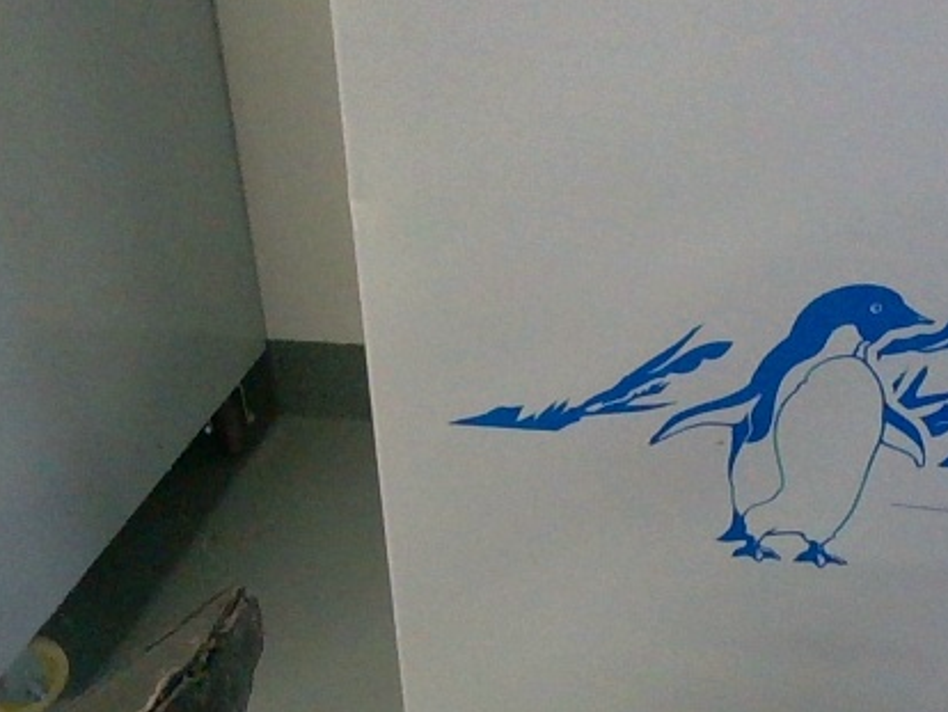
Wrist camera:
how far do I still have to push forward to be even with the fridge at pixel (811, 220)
9.3 inches.
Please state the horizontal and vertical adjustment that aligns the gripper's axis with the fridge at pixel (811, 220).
Right by 3.4 inches; down by 1.0 inches.
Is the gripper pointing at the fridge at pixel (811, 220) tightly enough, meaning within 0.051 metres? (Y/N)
N.
